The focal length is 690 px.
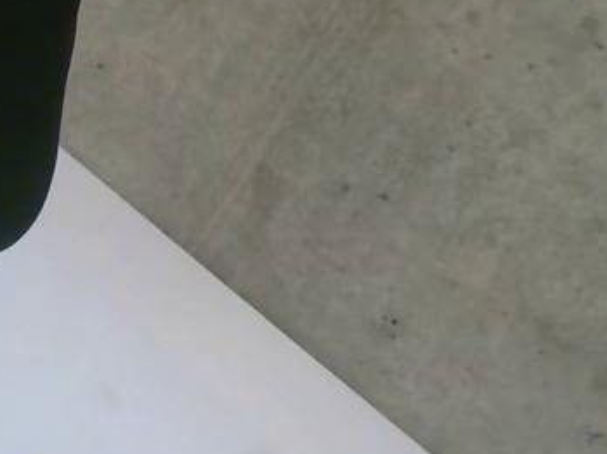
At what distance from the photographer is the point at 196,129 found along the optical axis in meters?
0.718

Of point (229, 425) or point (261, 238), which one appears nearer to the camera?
point (229, 425)

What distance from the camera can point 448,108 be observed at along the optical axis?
2.031ft

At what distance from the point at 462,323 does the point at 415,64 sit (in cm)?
24.4

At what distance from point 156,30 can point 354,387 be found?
42.1 centimetres

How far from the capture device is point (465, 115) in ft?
2.014

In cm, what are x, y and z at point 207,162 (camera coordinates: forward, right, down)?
(71.5, -9.8, -6.8)

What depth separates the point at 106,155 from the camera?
760mm

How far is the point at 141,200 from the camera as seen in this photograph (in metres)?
0.746

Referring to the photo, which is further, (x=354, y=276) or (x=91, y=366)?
(x=354, y=276)

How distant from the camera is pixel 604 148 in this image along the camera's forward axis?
22.46 inches

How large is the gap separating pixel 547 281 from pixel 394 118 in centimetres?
20.4

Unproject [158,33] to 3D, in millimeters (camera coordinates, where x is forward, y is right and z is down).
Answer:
(729, -153, -206)

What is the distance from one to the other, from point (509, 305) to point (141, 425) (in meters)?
0.327

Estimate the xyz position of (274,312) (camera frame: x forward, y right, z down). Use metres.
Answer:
(0.694, -0.027, 0.084)

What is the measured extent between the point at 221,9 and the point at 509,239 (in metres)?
0.372

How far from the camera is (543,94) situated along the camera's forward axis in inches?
23.10

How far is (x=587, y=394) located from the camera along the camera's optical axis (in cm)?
58.9

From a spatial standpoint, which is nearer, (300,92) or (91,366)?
(91,366)

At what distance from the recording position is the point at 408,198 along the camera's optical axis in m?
0.638

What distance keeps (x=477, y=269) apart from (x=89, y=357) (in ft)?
1.091
